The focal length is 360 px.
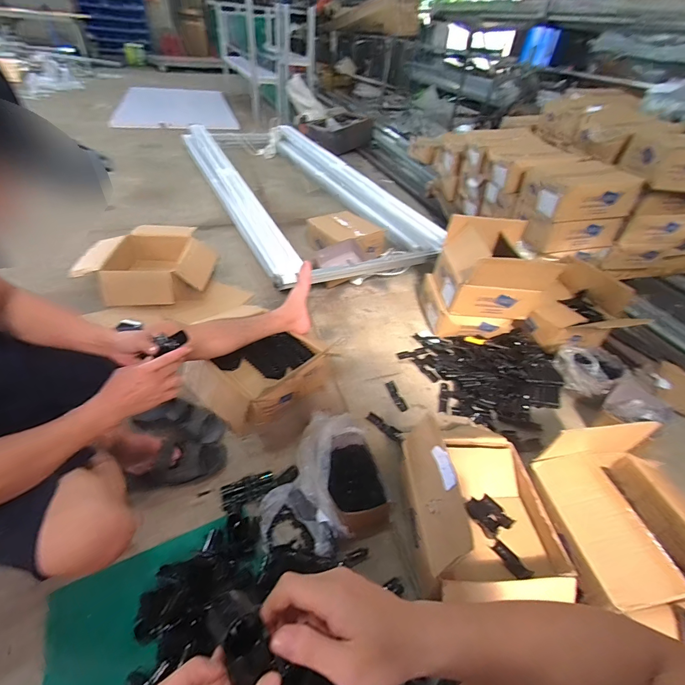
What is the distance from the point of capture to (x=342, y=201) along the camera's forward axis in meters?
2.277

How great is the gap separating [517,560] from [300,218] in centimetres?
194.0

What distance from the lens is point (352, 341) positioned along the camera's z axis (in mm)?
1385

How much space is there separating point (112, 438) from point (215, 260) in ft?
3.155

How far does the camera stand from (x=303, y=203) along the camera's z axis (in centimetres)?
225.3

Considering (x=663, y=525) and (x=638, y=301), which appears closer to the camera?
(x=663, y=525)

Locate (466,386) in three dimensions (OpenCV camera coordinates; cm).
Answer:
(40.4, 14.5, 118.2)

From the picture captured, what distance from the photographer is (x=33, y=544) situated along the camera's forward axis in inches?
19.90

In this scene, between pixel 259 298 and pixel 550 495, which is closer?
pixel 550 495

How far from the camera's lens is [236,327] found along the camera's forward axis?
1.143 meters

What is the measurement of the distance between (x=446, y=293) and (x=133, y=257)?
4.410 feet

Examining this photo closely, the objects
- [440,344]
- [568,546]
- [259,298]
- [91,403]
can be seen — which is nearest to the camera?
[91,403]

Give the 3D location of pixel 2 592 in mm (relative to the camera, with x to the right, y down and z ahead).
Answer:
(-672, 495, 719)

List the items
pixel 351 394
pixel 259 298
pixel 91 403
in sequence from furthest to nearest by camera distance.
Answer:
1. pixel 259 298
2. pixel 351 394
3. pixel 91 403

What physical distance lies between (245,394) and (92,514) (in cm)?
49.5

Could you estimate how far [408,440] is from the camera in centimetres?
87.2

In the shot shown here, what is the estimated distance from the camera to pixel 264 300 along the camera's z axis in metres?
1.551

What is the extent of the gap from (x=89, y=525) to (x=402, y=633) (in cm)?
49.4

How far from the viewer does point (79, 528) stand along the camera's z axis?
532mm

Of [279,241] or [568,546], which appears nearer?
[568,546]

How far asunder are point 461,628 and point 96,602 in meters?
0.768

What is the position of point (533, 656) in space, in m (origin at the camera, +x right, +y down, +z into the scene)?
(0.162, 0.266, 0.308)

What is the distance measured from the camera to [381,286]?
169.6cm
